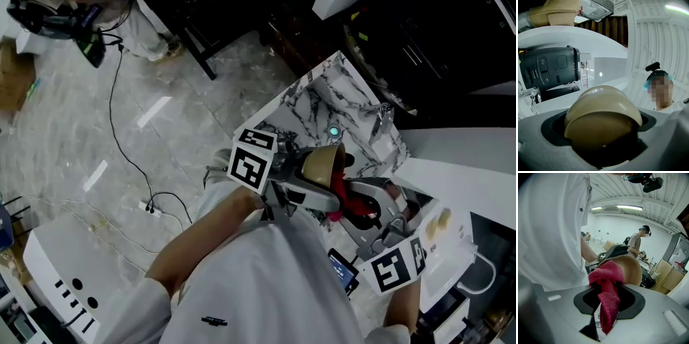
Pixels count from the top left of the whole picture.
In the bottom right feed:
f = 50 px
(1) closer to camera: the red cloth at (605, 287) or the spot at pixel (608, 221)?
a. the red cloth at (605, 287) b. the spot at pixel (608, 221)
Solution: a
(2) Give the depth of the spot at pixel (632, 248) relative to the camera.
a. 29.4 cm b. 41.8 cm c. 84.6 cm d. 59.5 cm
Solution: c
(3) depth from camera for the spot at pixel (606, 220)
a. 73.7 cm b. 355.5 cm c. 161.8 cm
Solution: b
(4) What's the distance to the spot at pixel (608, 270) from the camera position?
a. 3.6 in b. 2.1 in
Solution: a
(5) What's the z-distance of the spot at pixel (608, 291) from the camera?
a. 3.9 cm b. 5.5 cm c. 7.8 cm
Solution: c
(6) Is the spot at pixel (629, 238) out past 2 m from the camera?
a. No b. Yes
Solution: a
